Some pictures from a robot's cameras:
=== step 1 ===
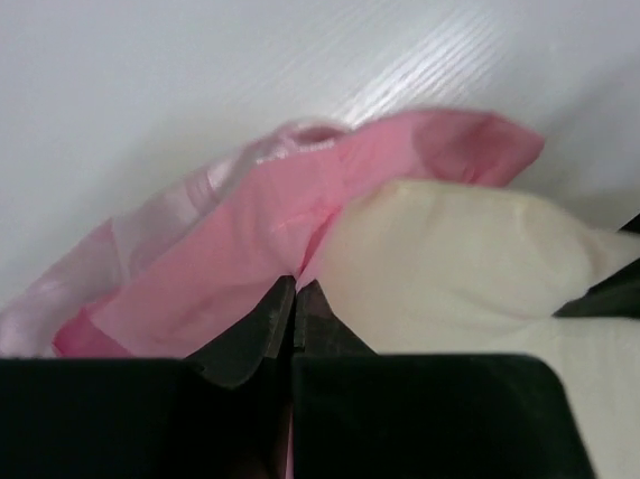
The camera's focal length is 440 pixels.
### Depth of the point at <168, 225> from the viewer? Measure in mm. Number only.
236

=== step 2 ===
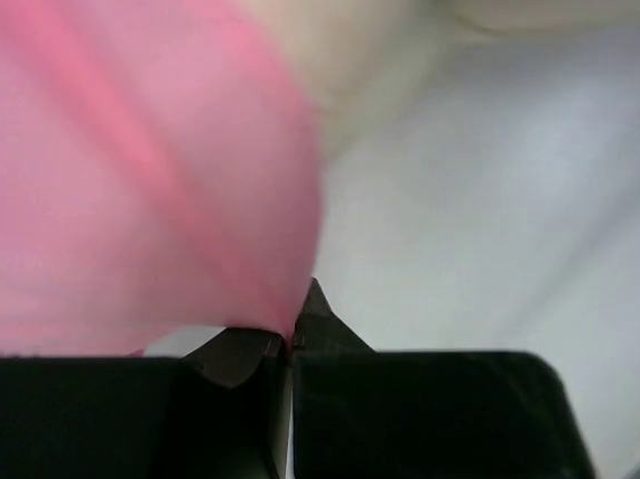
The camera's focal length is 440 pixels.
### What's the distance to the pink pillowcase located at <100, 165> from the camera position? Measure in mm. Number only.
199

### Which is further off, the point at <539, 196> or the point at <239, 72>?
point at <539, 196>

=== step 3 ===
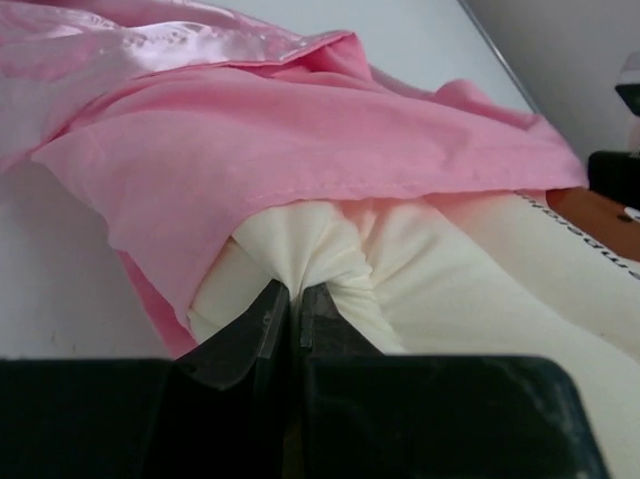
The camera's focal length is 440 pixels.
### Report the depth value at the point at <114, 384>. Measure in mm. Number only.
33

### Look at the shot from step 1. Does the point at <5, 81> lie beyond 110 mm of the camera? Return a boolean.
true

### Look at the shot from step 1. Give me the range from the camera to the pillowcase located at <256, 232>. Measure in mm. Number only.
216

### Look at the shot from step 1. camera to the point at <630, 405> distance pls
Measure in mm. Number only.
200

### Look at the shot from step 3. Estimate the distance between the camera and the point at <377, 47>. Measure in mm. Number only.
574

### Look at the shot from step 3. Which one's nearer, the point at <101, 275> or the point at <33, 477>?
point at <33, 477>

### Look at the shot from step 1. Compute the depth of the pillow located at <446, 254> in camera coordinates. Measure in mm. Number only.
211

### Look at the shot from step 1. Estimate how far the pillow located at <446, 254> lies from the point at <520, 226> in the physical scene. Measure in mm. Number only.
35

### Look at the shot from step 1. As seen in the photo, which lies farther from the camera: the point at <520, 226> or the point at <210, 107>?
point at <210, 107>

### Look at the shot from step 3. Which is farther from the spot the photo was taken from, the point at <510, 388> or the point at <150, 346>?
point at <150, 346>

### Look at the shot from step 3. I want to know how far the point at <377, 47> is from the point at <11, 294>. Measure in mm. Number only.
495

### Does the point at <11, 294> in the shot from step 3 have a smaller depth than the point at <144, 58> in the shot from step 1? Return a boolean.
false

